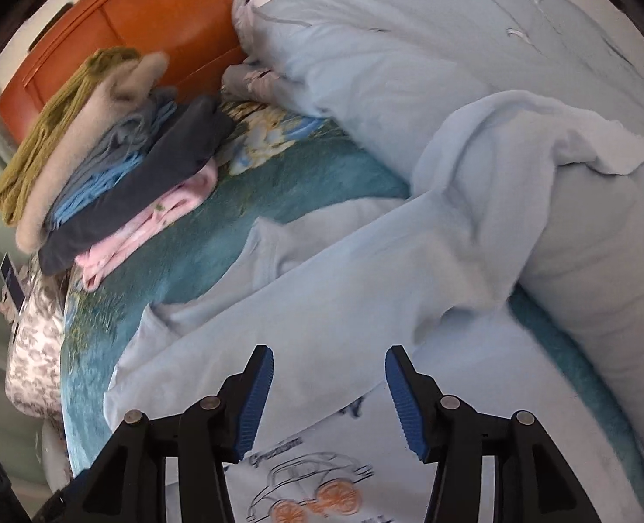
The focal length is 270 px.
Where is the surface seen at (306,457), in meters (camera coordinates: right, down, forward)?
(-0.010, 0.118, 0.131)

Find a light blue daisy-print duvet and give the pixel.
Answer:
(438, 49)

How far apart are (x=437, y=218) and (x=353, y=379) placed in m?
0.111

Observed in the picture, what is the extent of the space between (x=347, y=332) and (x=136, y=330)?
0.714ft

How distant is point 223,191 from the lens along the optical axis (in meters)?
0.322

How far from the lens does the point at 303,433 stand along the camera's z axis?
5.50 inches

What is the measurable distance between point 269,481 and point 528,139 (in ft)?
0.958

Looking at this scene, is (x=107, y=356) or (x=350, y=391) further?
(x=107, y=356)

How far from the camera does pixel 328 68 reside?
228 mm

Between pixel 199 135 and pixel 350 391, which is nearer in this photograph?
pixel 350 391

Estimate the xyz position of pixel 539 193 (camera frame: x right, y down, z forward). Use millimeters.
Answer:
(130, -44, 119)

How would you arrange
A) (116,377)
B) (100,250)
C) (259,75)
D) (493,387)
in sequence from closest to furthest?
(493,387) → (116,377) → (100,250) → (259,75)

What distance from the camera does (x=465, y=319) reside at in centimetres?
13.9

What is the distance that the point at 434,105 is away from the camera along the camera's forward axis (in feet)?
0.549

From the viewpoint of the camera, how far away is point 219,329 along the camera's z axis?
188 millimetres

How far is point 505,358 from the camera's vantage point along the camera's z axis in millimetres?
119

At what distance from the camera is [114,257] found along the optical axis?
0.343m

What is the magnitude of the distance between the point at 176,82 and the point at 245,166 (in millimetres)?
476
